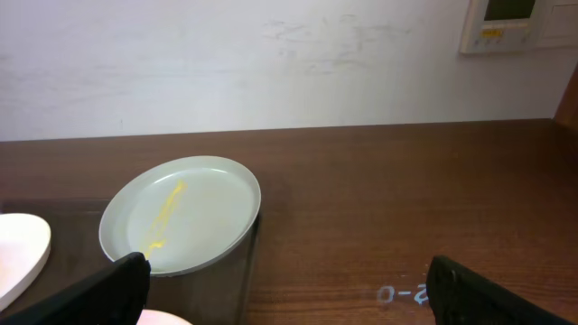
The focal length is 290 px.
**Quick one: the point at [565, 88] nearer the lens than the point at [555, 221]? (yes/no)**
No

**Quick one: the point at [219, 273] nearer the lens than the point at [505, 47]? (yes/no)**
Yes

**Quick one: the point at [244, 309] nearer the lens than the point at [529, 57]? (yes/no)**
Yes

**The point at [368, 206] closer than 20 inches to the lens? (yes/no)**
Yes

